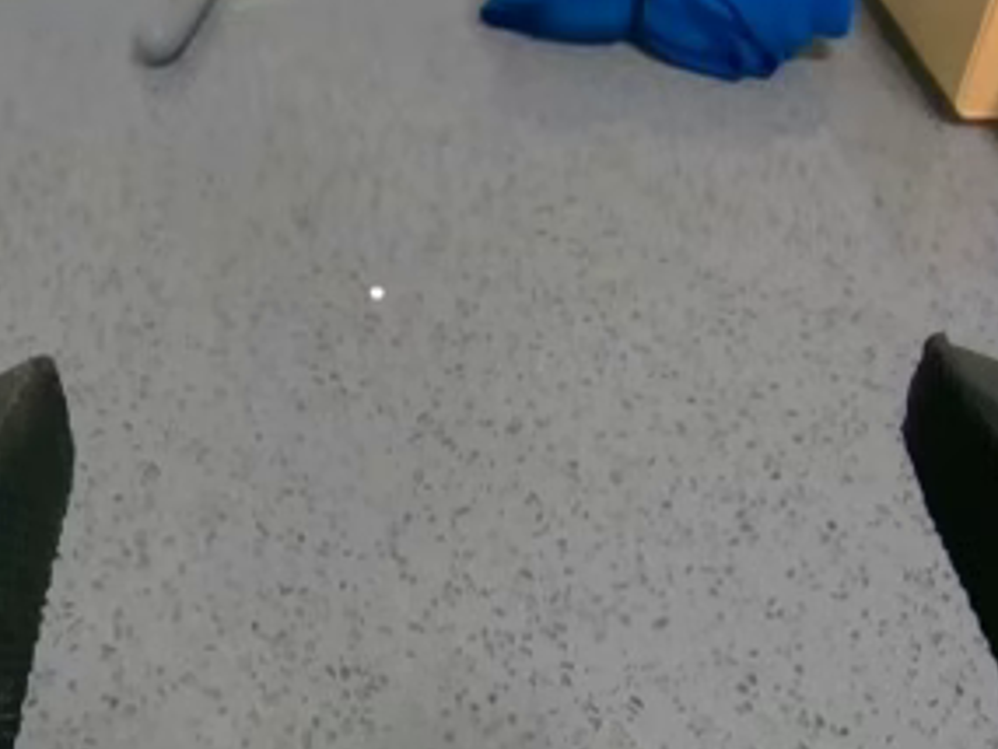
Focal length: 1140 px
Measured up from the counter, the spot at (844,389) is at 0.0 cm.
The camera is 26.4 cm above the counter.
